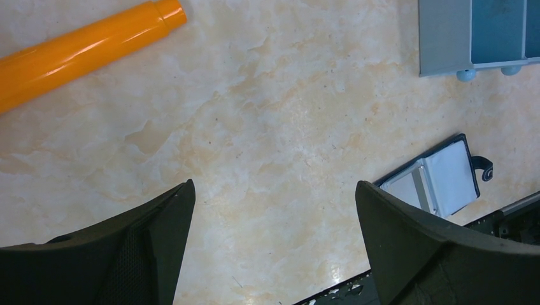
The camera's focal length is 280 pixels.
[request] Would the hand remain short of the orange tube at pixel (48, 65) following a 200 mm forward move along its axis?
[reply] no
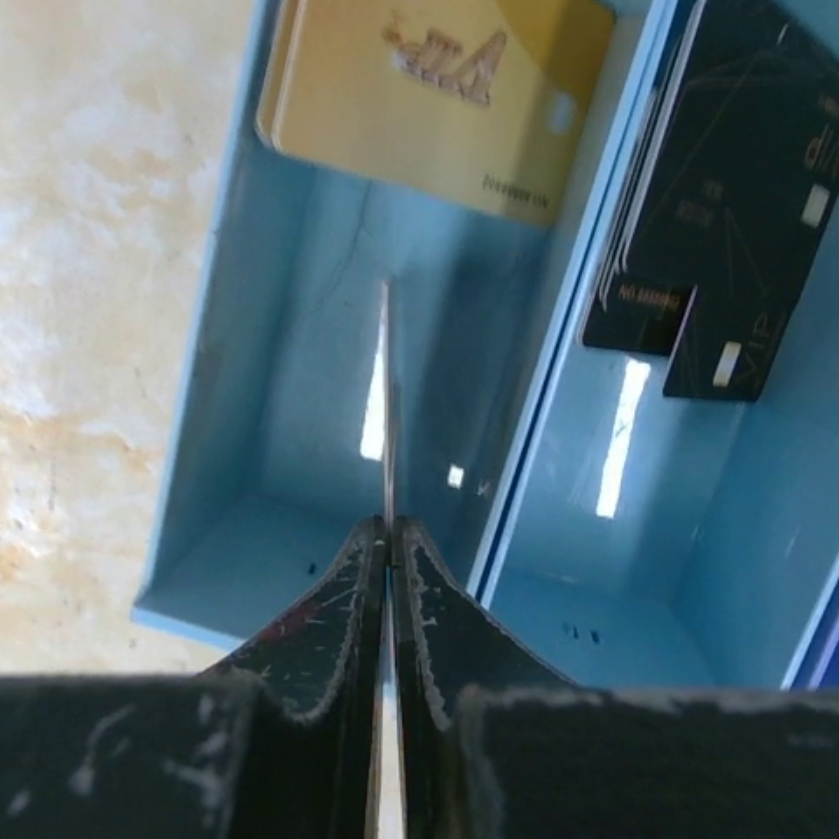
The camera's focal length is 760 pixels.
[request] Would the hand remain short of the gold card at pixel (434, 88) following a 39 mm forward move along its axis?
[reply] yes
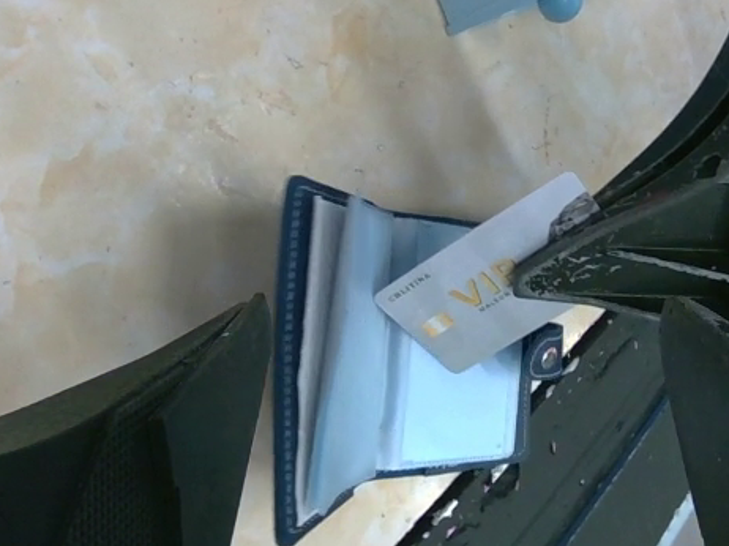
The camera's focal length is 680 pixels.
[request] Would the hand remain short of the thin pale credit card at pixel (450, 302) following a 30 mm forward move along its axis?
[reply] yes
